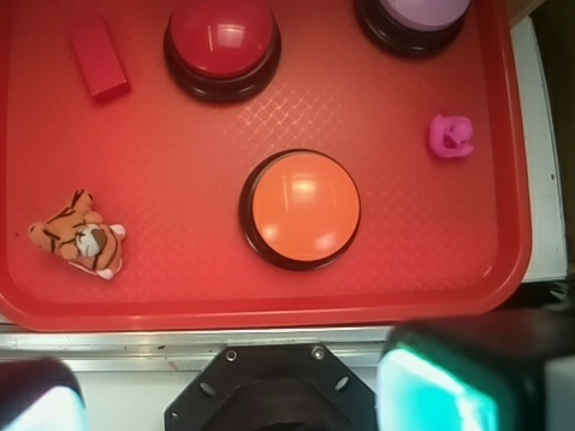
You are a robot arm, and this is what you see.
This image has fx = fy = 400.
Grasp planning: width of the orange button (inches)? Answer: The orange button measures 3.1 inches across.
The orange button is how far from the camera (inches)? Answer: The photo places the orange button at a depth of 9.8 inches.
